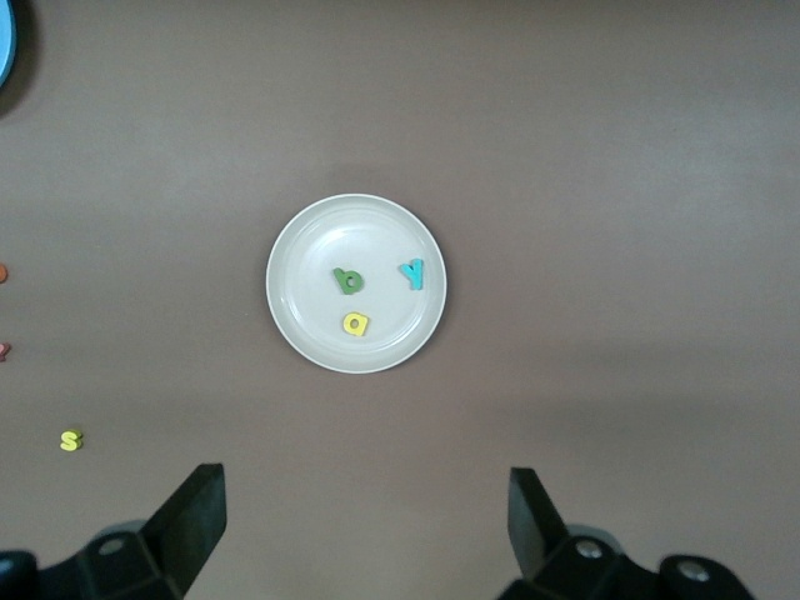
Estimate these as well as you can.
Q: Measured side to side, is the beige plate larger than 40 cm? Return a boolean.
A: false
